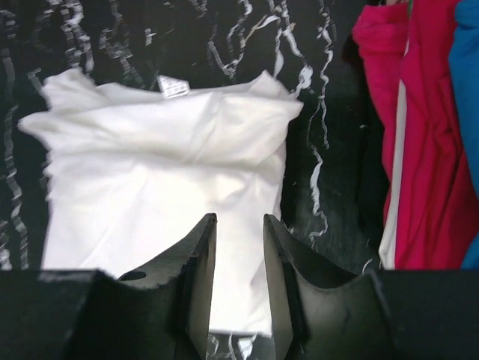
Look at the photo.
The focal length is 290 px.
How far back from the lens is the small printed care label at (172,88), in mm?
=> Around 277mm
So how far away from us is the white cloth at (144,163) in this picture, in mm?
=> Around 246mm
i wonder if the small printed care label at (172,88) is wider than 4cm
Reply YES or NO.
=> NO
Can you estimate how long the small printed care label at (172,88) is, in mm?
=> Around 28mm
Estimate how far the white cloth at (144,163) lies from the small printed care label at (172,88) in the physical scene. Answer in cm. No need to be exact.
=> Around 8cm
